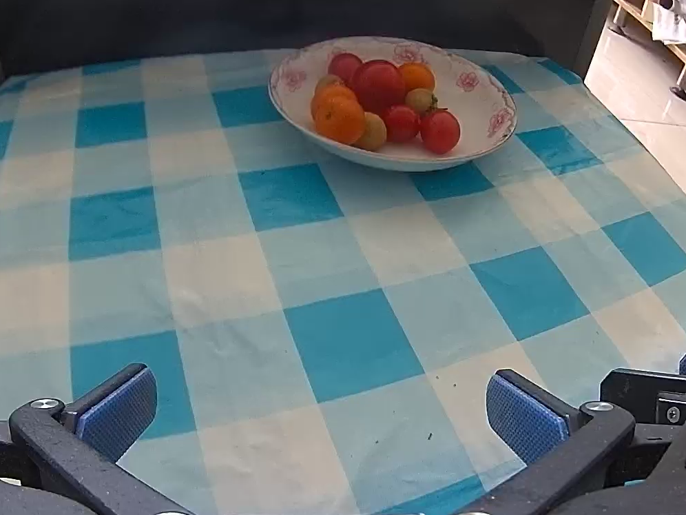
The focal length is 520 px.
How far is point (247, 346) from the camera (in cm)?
24.3
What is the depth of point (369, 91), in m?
0.348
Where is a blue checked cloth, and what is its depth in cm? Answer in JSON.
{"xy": [324, 316], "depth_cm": 25.9}
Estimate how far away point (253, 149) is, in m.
0.347
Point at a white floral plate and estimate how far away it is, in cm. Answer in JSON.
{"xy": [465, 89], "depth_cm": 39.3}
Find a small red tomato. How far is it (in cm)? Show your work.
Location: (439, 126)
Edges: (425, 116), (454, 146)
Size in pixels = sqrt((454 - 425)^2 + (146 - 116)^2) = 42 px
Real size: about 2.8 cm
Depth = focal length * real size / size in pixels = 520 * 2.8 / 42 = 34.7 cm
